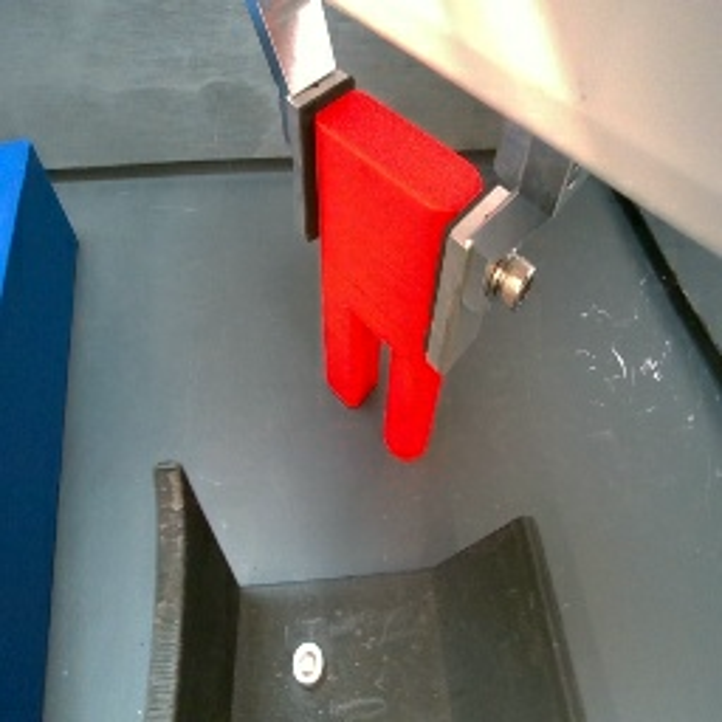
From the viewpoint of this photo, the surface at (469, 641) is 0.14 metres away.
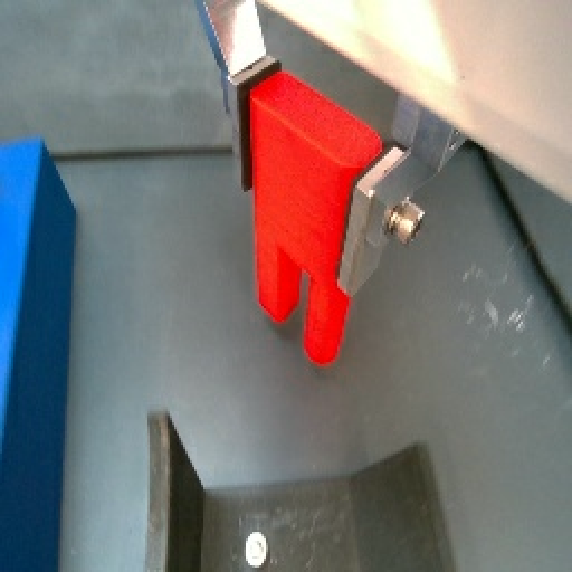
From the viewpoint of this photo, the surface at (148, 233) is 0.26 metres away.
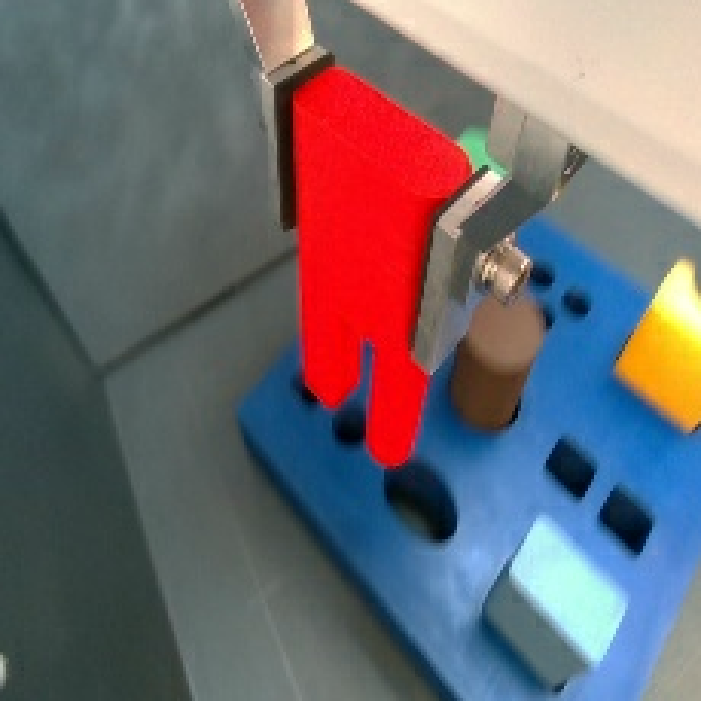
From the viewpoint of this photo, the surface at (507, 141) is 0.10 metres away.
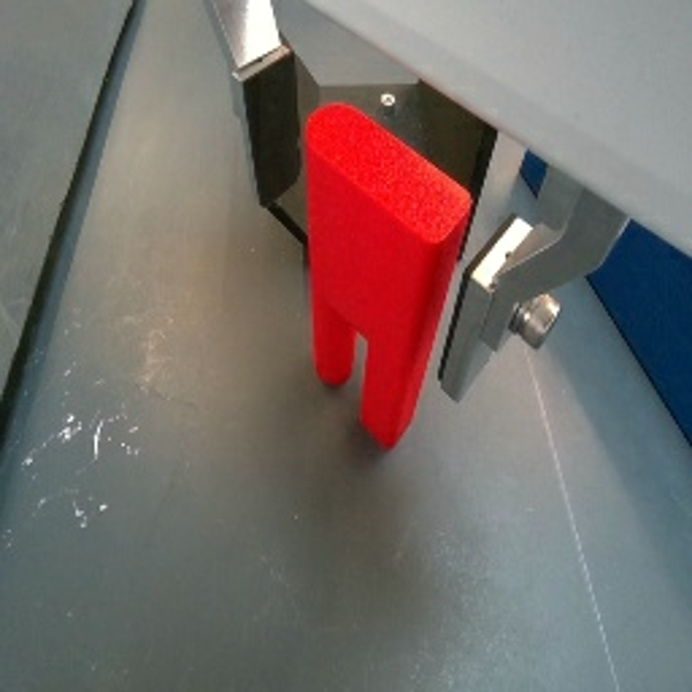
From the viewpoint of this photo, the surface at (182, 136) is 0.28 metres away.
